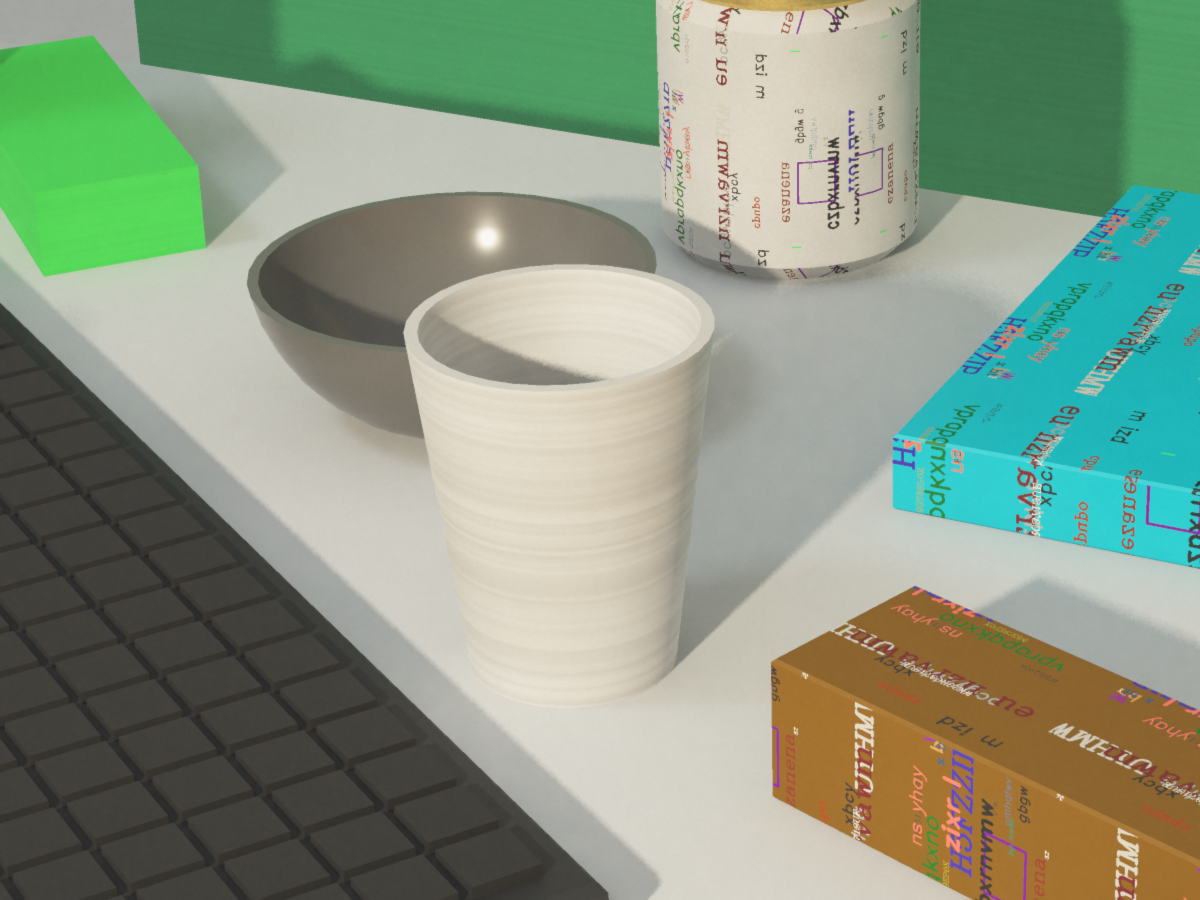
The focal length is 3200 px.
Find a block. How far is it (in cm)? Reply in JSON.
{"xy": [90, 162], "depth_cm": 97.2}
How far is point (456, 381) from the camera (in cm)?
68.7
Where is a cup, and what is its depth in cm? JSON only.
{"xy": [565, 470], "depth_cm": 69.0}
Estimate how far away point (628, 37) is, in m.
1.252
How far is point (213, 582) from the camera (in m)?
0.749
